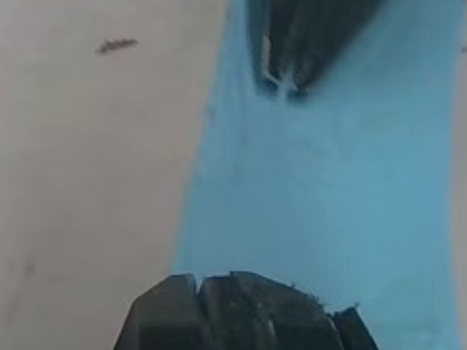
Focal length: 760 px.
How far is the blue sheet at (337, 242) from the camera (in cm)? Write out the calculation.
Physical size ≈ 4.0 cm
Endpoints: (177, 248), (448, 239)
Size in the image = √((448 − 177)² + (248 − 239)²) = 271 px
Depth = focal length × physical size ÷ size in the image = 760 × 4.0 ÷ 271 = 11.2 cm
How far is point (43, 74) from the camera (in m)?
0.14
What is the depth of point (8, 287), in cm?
11.3
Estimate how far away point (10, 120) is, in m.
0.13
